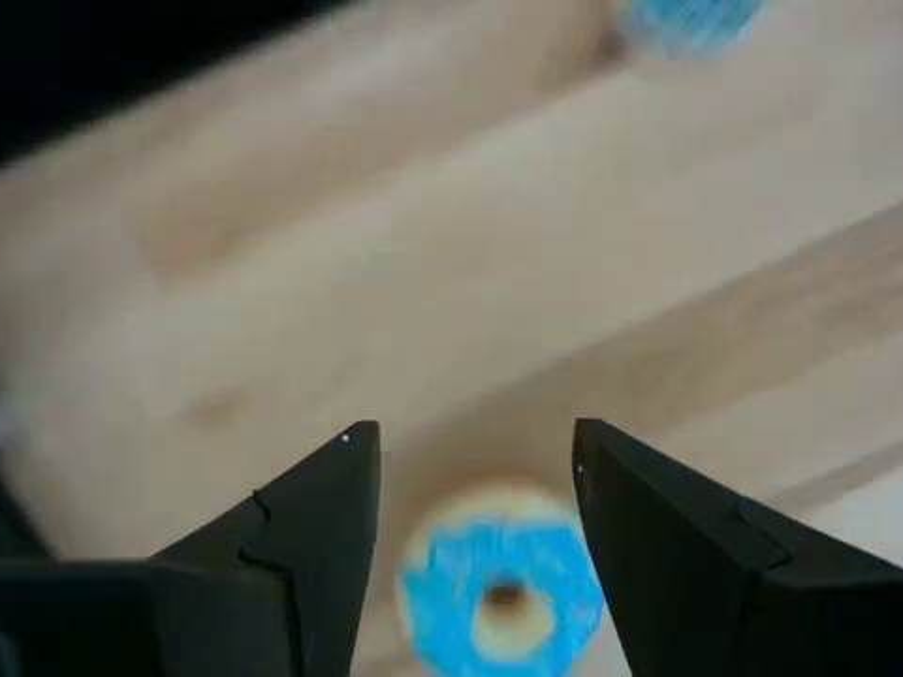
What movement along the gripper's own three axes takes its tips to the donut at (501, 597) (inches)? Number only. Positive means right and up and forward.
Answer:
0.8, -4.7, 3.7
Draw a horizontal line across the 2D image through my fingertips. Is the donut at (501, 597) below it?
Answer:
yes
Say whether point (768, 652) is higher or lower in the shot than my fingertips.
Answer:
lower
